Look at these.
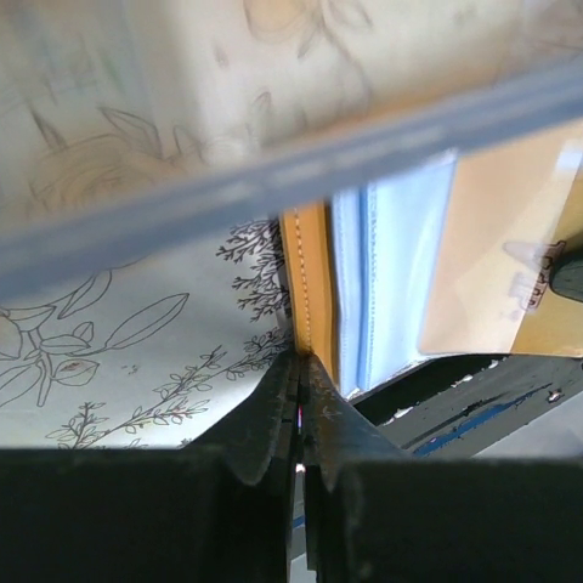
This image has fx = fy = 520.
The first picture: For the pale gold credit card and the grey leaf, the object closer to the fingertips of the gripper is the grey leaf.
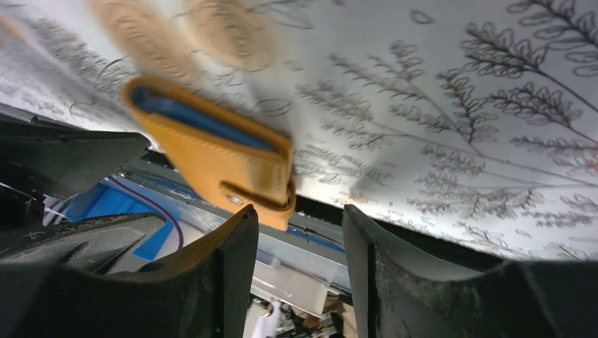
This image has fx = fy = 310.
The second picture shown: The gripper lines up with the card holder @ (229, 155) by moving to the left.
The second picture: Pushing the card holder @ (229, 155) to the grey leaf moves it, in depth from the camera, closer
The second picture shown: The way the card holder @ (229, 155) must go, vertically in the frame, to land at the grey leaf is up.
